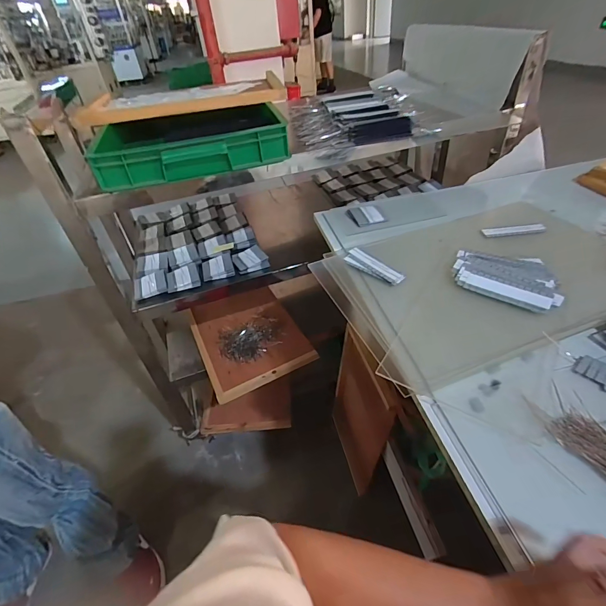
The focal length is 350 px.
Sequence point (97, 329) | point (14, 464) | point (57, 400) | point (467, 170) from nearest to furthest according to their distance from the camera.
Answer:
1. point (14, 464)
2. point (467, 170)
3. point (57, 400)
4. point (97, 329)

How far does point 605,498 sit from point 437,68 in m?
1.148

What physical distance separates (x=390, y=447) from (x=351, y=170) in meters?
0.931

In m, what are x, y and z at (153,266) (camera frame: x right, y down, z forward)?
(-0.388, -0.094, 0.904)

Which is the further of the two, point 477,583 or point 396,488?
point 396,488

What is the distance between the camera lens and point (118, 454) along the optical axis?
1.218 m

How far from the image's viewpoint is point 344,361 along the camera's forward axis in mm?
1089

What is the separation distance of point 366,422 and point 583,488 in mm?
675

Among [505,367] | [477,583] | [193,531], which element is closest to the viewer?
[477,583]

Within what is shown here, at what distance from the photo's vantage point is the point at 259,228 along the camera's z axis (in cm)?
104.9

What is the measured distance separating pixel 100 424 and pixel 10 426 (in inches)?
30.29

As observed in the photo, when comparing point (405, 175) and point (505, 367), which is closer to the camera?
point (505, 367)

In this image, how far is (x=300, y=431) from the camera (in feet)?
3.967

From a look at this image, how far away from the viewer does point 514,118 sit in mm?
845

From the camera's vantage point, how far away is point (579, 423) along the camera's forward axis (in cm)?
40.9

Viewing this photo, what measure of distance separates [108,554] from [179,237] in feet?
2.834

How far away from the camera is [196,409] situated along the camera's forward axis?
1195 mm

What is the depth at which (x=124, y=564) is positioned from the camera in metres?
0.917

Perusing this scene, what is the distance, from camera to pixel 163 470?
3.921 ft

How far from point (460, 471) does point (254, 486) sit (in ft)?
3.173

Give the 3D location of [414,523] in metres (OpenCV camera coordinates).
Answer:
(0.258, 0.511, 0.808)

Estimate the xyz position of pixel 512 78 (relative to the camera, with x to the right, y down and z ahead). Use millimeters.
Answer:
(475, -509, 789)

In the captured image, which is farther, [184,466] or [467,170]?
[184,466]
